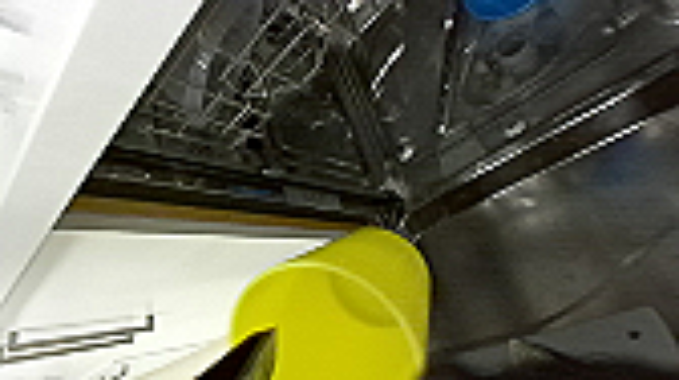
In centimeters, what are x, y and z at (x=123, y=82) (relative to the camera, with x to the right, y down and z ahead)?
(-12.9, -6.5, 21.8)

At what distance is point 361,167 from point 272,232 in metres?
0.317

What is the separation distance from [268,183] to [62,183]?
0.309 meters

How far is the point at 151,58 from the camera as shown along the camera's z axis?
21.1 centimetres

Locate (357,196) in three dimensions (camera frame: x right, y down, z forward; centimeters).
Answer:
(3.7, 1.2, 72.6)

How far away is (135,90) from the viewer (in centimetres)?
21.9

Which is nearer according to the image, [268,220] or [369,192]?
[268,220]

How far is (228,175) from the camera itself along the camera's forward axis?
0.511 m

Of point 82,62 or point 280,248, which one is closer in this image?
point 82,62

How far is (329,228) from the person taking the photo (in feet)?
2.157

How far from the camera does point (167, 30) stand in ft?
0.658

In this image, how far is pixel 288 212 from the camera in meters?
0.593

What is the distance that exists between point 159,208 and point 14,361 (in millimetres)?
497

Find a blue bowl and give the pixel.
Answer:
(495, 10)

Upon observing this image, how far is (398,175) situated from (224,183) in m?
0.428

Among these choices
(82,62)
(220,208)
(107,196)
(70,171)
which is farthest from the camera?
(220,208)

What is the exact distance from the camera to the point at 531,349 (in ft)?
0.353

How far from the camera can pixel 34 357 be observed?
655 millimetres

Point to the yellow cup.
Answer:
(345, 305)
